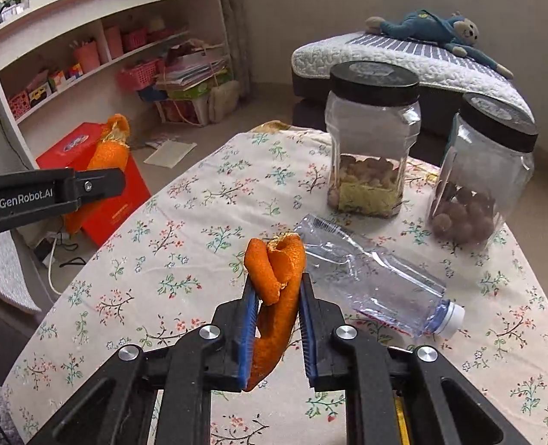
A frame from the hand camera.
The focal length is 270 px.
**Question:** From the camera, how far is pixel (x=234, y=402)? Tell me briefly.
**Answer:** In camera coordinates, pixel (x=234, y=402) has a depth of 186 mm.

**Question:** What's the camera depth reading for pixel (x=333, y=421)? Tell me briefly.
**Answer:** The distance between the lens and pixel (x=333, y=421) is 165 mm.

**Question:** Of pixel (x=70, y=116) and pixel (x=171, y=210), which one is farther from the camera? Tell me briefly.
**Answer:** For pixel (x=171, y=210) versus pixel (x=70, y=116), the deeper object is pixel (x=70, y=116).

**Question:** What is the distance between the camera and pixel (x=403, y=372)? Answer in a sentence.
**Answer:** From the viewpoint of this photo, pixel (x=403, y=372) is 64 mm away.

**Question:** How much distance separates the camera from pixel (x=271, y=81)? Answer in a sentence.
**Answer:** Seen from the camera, pixel (x=271, y=81) lies at a depth of 1202 mm.

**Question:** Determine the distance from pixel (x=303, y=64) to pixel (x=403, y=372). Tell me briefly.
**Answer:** Between pixel (x=303, y=64) and pixel (x=403, y=372), the distance is 619 mm.

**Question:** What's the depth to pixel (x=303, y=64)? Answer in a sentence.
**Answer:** The distance from the camera to pixel (x=303, y=64) comes out to 529 mm.

